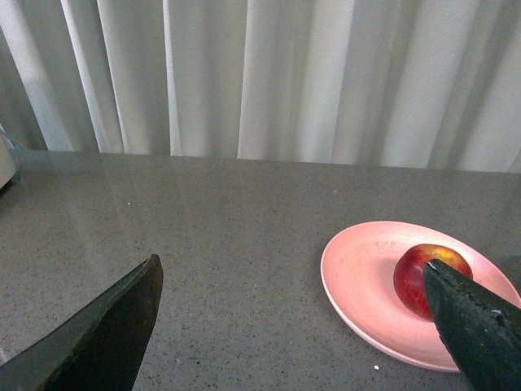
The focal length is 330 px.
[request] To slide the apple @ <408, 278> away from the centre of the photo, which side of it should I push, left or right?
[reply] left
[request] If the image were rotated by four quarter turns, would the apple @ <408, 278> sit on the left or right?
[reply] right
